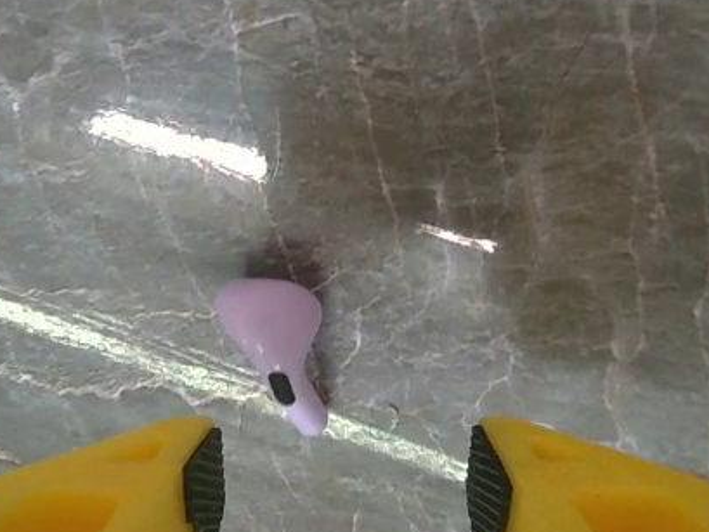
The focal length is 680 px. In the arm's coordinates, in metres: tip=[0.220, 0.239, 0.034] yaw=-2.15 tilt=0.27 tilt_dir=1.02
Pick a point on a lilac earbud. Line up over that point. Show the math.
Lilac earbud: at (273, 317)
Going straight down, the gripper lands at: (378, 353)
Error right in the image ~ -0.014 m
Error up in the image ~ 0.011 m
Image right, in the arm's axes = (cos(yaw), sin(yaw)) = (cos(-2.15), sin(-2.15)) = (-0.547, -0.837)
Image up, in the arm's axes = (-sin(yaw), cos(yaw)) = (0.837, -0.547)
Move = error right * image right + error up * image up = -0.014 * (-0.547, -0.837) + 0.011 * (0.837, -0.547) = (0.017, 0.006) m
Target = tip + move = (0.220, 0.239) + (0.017, 0.006) = (0.237, 0.245) m
Length of the move = sqrt(0.017**2 + 0.006**2) = 0.018 m
Lined up before the move (within 0.02 m)? 0.018 < 0.02, so yes
